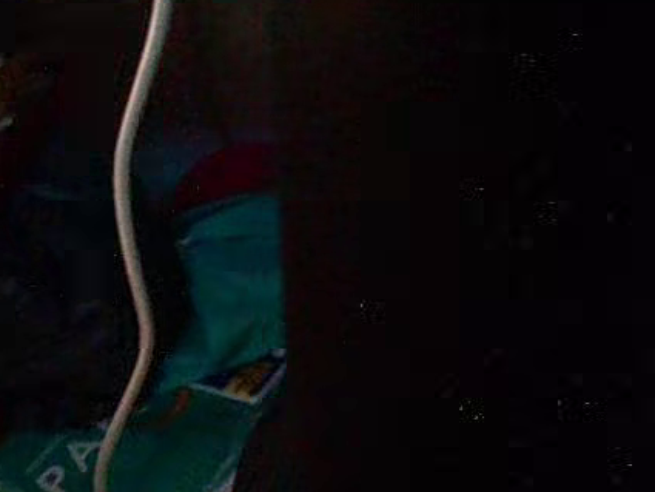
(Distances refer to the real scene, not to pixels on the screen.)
For the log: distance between the point at x=241, y=236 and the point at x=187, y=185? Round it. Write numbers in words.
three inches
In three-dimensional space, how far apart are the point at x=225, y=111 and the point at x=208, y=279? Round it. Write numbers in words.
eight inches
What is the depth value of the point at x=225, y=111? Round it. Write numbers in words.
twenty-five inches
